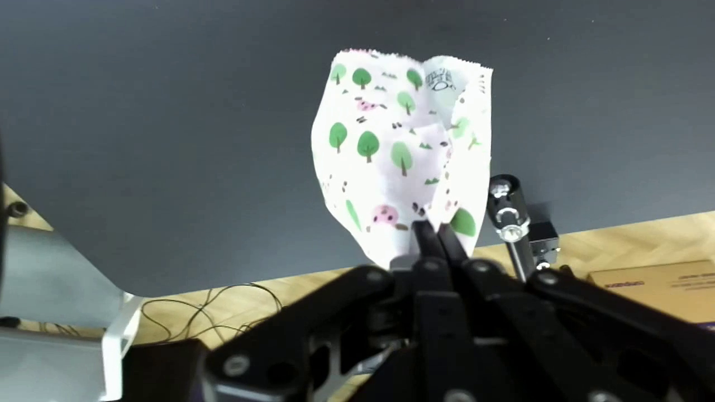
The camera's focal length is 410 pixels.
Estimate the distance from the camera to the point at [694, 50]. I need it in mm. Leave out the unit.
470
Which is nearer in depth, the point at [678, 249] or the point at [194, 124]?
point at [194, 124]
I'm wondering how far the table at [168, 140] is from the point at [194, 124]. I need it in mm. Leave out the unit.
48
How far does the camera sit from the table at [168, 140] (mm)? Leave out the unit.
540
I need to know: is the point at [176, 360] over 5200 millimeters from the camera?
No.
